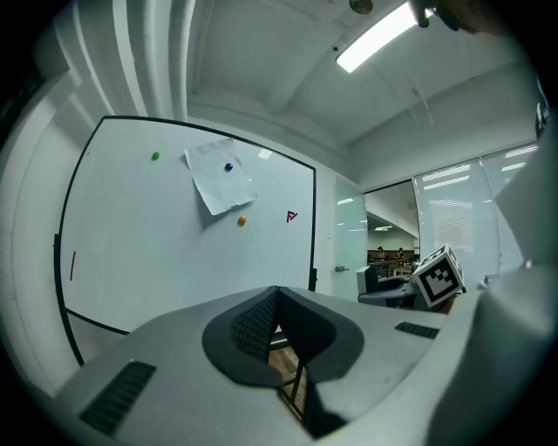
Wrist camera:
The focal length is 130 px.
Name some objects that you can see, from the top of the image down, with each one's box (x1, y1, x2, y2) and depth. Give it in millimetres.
- white paper sheet: [184, 139, 258, 215], 479 mm
- glass door: [333, 178, 368, 301], 2037 mm

